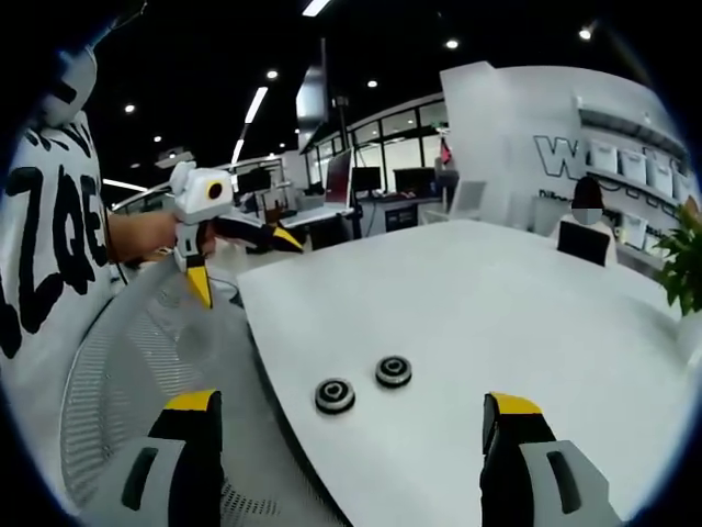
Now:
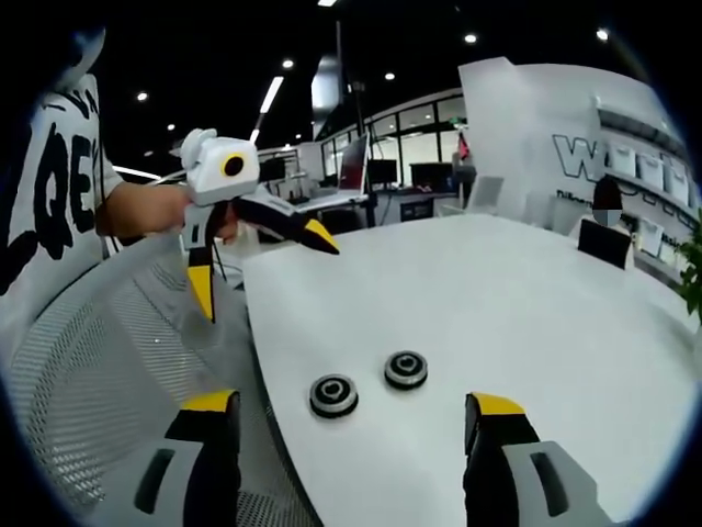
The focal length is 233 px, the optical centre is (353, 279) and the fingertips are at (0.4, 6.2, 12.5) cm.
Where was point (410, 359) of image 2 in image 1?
[397, 362]
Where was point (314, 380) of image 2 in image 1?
[317, 383]
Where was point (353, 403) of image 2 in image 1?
[351, 401]
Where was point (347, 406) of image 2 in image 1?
[346, 404]
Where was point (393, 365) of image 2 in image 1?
[382, 367]
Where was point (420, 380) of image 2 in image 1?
[406, 379]
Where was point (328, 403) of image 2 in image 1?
[330, 402]
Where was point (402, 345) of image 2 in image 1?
[388, 348]
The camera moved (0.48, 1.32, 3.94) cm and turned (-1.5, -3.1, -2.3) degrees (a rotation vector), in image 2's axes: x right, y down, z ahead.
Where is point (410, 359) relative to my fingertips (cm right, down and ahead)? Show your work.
In image 1: (397, 362)
Lens distortion: small
Without the rotation = (397, 362) rotated by (1.5, 3.1, 2.3) degrees = (406, 358)
Shift in x = 406 - 410 = -4 px, too small to triangulate
Depth by eye ≈ 21.1 cm
Right of the camera ≈ 5.6 cm
Down from the camera ≈ 7.8 cm
Offset = (right, down, depth) - fingertips = (5.6, 7.8, 21.1) - (0.4, 6.2, 12.5) = (5.2, 1.6, 8.6) cm
Would closing now pinch that exact spot? no
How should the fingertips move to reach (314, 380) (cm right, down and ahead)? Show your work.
In image 1: (317, 383)
Lens distortion: too large to triangulate
Depth by eye ≈ 22.1 cm
Right of the camera ≈ -4.0 cm
Down from the camera ≈ 10.4 cm
Offset = (right, down, depth) - fingertips = (-4.0, 10.4, 22.1) - (0.4, 6.2, 12.5) = (-4.4, 4.2, 9.6) cm
Would closing now pinch that exact spot? no
